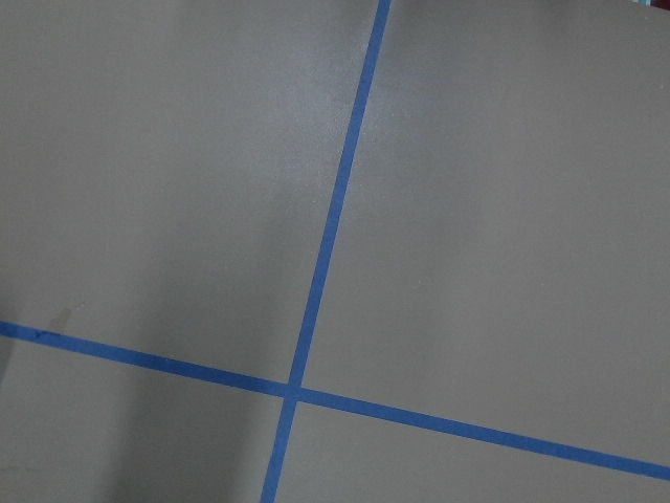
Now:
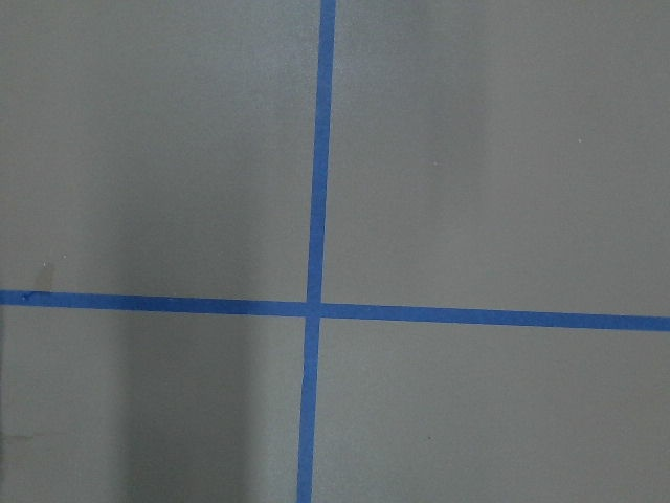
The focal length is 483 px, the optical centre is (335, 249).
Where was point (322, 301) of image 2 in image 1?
[302, 385]
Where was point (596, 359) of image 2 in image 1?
[538, 483]
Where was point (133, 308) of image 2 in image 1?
[132, 362]
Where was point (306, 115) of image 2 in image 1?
[317, 223]
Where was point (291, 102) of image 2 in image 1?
[307, 210]
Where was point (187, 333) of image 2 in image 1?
[175, 394]
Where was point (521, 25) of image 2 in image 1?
[504, 183]
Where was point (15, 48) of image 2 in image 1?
[88, 125]
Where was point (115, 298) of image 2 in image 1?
[118, 350]
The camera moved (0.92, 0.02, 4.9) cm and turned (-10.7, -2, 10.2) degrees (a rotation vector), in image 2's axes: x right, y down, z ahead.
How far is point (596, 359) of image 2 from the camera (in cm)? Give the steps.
In image 1: (538, 483)
Lens distortion: small
Without the rotation = (538, 483) rotated by (10.7, 2, -10.2) degrees = (574, 345)
Parallax in x = 574 − 596 = -22 px
Pixels from centre = 574 − 335 = 239 px
Depth = (focal length × move right − pixels from centre × move ahead) / parallax = (483 × 0.92 − 239 × 4.9) / (-22) = (444.36 − 1171.1) / (-22) = -726.74 / (-22) = 33.0 cm
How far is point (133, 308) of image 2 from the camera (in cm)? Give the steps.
In image 1: (132, 362)
Lens distortion: small
Without the rotation = (132, 362) rotated by (10.7, 2, -10.2) degrees = (172, 300)
Parallax in x = 172 − 133 = 39 px
Pixels from centre = 172 − 335 = -163 px
Depth = (focal length × move right − pixels from centre × move ahead) / parallax = (483 × 0.92 − (-163) × 4.9) / 39 = (444.36 − (-798.7)) / 39 = 1243.06 / 39 = 31.9 cm
